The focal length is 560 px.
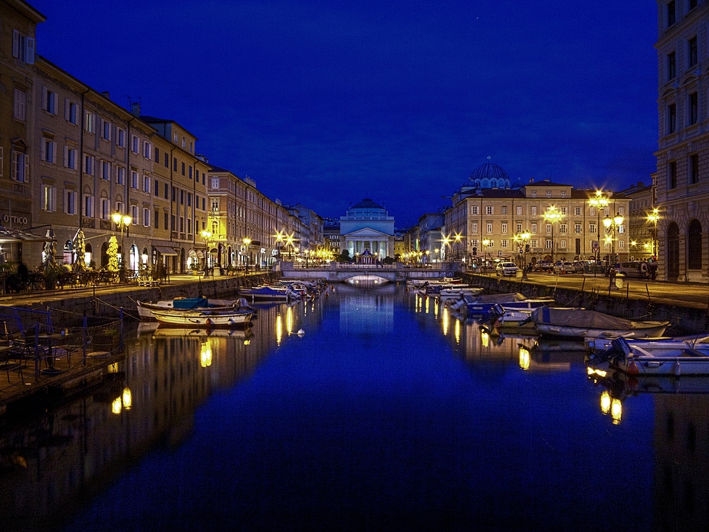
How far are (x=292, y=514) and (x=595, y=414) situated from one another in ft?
30.0

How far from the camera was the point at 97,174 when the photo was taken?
42.4 m

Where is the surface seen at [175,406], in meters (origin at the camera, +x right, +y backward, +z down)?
(-4.71, -14.77, 3.69)

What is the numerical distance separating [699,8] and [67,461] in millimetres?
41509

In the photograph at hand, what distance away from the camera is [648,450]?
11523 millimetres

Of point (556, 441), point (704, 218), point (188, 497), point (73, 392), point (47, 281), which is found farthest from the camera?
point (704, 218)

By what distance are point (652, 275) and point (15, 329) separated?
48.1 meters

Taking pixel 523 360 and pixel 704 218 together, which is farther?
pixel 704 218

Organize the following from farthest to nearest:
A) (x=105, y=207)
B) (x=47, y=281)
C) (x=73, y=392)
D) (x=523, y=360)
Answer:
(x=105, y=207) > (x=47, y=281) > (x=523, y=360) > (x=73, y=392)

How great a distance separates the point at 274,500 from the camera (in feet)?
29.5

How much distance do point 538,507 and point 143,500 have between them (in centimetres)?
621

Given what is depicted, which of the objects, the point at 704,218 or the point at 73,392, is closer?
the point at 73,392

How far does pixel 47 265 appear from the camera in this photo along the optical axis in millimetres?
31141

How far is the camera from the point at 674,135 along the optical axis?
39312 mm

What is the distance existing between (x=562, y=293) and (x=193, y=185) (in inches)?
1814

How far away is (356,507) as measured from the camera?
28.8ft

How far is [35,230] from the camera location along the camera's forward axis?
33.7 metres

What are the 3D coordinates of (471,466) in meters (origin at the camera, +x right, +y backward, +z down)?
(2.18, -10.52, 3.76)

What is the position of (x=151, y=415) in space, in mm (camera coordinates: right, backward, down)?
(-4971, -13758, 3658)

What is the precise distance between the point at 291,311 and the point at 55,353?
3043 cm

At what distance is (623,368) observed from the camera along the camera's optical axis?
1880cm

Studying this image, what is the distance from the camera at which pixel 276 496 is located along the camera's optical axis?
359 inches

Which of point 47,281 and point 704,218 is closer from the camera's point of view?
point 47,281
